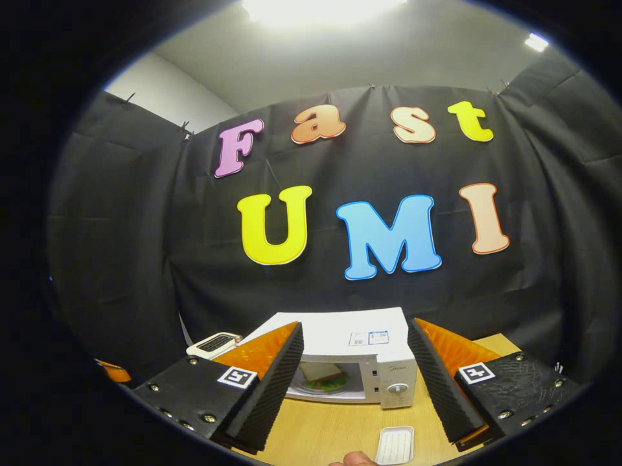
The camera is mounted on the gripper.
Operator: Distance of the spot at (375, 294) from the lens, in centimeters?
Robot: 65.5 cm
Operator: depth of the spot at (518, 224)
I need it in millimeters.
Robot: 497 mm
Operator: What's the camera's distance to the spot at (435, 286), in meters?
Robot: 0.593 m
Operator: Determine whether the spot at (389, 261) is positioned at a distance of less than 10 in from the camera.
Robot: no
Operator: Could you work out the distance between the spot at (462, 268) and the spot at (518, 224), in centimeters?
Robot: 33.7 cm
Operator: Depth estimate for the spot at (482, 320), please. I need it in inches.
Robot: 19.7 in
